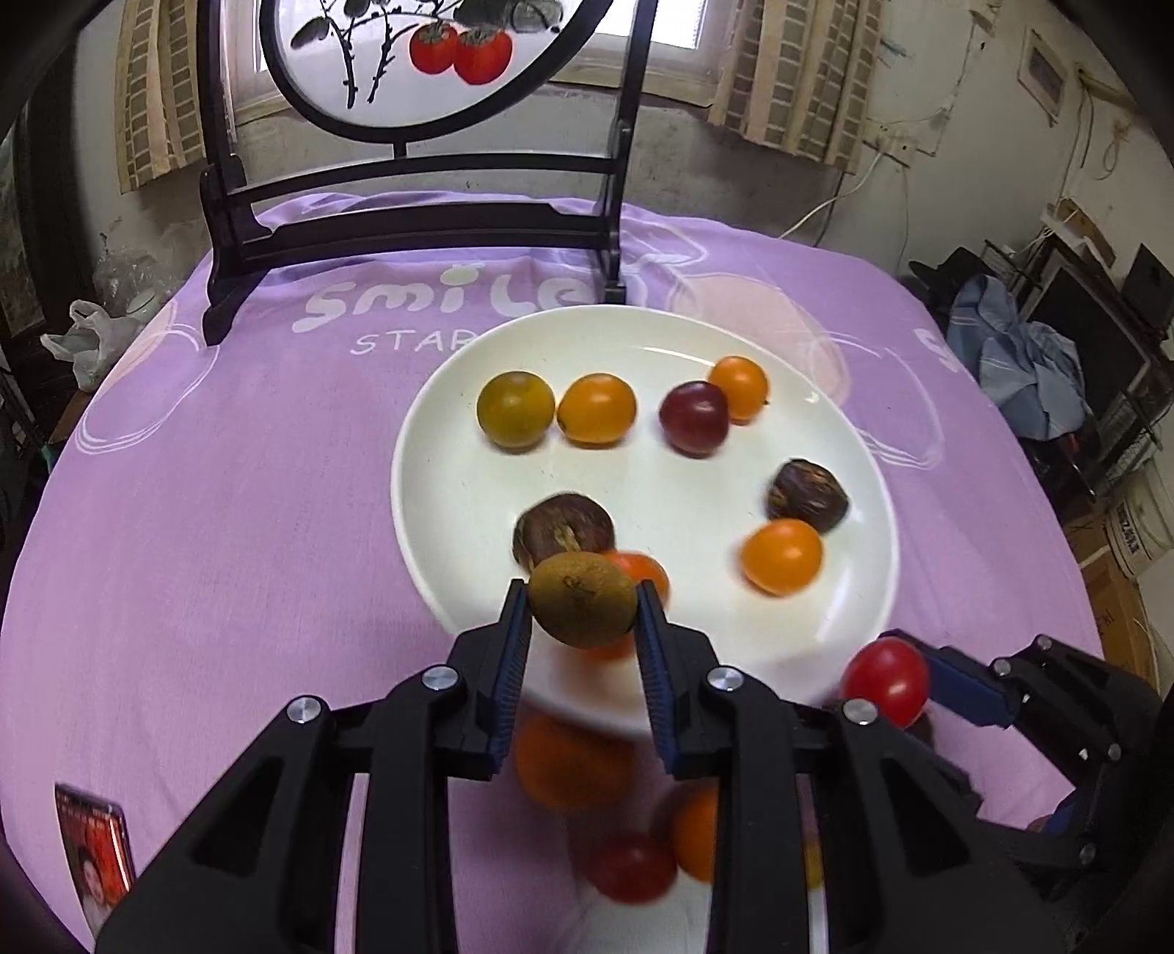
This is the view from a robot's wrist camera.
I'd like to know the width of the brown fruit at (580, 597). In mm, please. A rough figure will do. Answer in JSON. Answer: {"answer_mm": 27}
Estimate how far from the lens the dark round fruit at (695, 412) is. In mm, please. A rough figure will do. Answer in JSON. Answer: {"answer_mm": 223}
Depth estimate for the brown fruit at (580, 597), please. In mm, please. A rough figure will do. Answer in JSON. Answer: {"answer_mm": 106}
